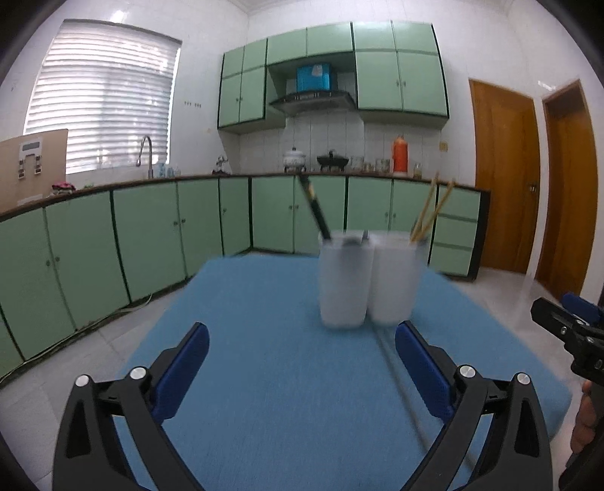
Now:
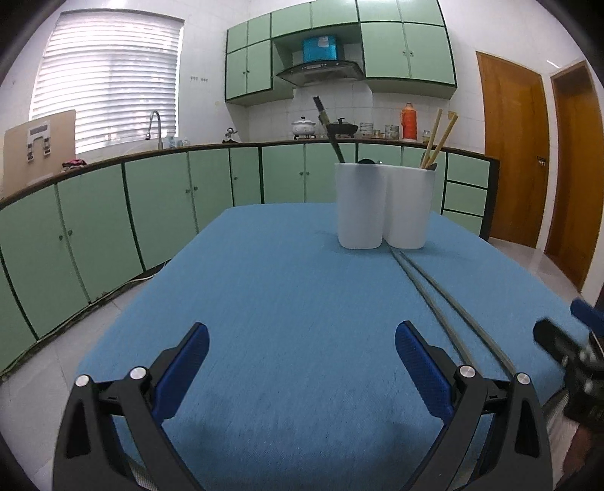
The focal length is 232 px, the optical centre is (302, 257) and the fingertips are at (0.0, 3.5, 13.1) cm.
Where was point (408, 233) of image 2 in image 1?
[393, 310]
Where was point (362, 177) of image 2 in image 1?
[348, 257]
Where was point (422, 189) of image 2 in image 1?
[409, 267]
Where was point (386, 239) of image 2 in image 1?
[370, 315]
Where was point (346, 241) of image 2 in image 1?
[329, 317]
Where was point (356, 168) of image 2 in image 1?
[342, 250]
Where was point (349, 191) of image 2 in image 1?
[334, 271]
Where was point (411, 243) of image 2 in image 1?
[396, 317]
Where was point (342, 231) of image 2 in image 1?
[325, 309]
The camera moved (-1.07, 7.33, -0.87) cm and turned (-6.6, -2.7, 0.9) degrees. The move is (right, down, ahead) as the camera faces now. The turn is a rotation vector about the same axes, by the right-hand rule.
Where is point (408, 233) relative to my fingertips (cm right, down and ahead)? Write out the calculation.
In image 1: (393, 310)
Lens distortion: too large to triangulate
Estimated depth: about 32.1 cm
Right of the camera: about 15.9 cm
Down from the camera: about -3.6 cm
Offset = (right, down, depth) - fingertips = (15.9, -3.6, 32.1) - (0.0, 3.5, 13.1) = (15.9, -7.1, 19.0) cm
Is that point where the fingertips would close? no
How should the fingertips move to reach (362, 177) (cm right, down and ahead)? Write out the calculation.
In image 1: (348, 257)
Lens distortion: too large to triangulate
Estimated depth: about 28.7 cm
Right of the camera: about 8.1 cm
Down from the camera: about -10.6 cm
Offset = (right, down, depth) - fingertips = (8.1, -10.6, 28.7) - (0.0, 3.5, 13.1) = (8.1, -14.1, 15.6) cm
Is that point where the fingertips would close? no
